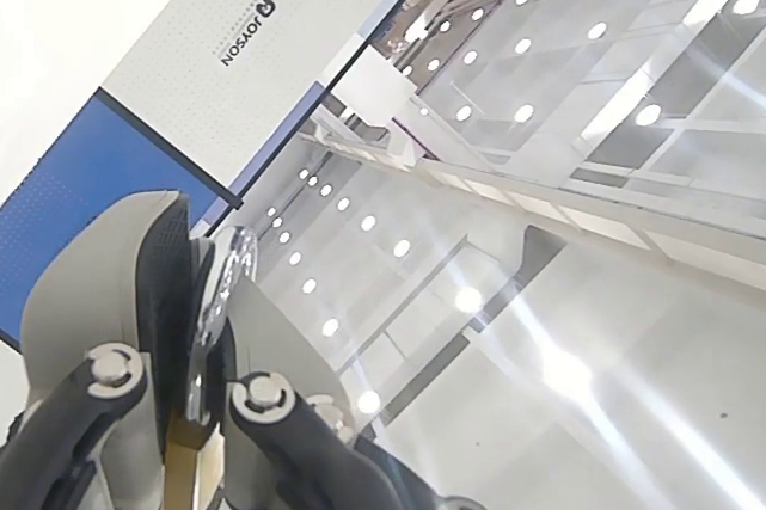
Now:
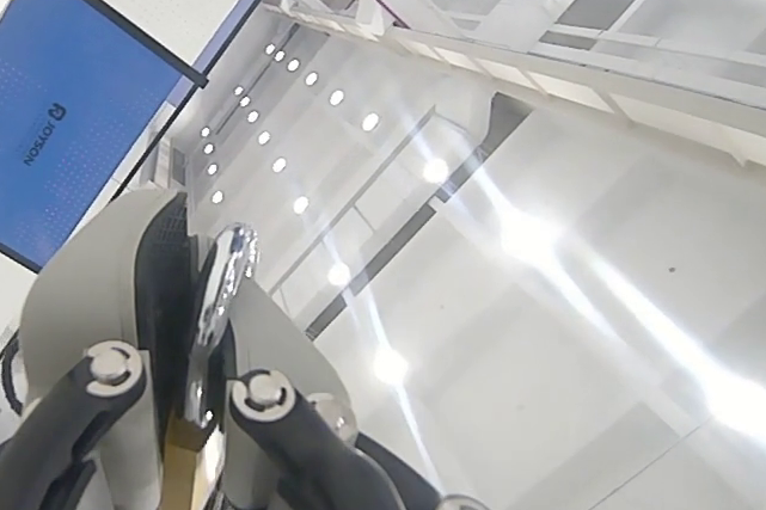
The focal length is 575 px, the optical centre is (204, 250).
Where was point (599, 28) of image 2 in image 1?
[630, 166]
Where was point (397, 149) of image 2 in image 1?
[429, 277]
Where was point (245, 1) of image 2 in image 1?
[282, 130]
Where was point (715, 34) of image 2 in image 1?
[748, 175]
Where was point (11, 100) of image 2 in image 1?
[53, 211]
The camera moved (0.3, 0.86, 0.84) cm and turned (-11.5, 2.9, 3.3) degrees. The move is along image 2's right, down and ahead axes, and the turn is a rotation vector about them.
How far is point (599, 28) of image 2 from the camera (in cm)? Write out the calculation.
Same point in image 1: (630, 166)
Lens distortion: too large to triangulate
Estimated depth ≈ 747.1 cm
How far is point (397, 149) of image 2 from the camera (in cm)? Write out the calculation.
Same point in image 1: (429, 277)
Lens distortion: small
With the camera's turn undone = (429, 277) rotated by (11.5, -2.9, -3.3) degrees = (397, 149)
Parallax in x = 397 - 397 = 0 px, too small to triangulate
Estimated depth ≈ 944.9 cm
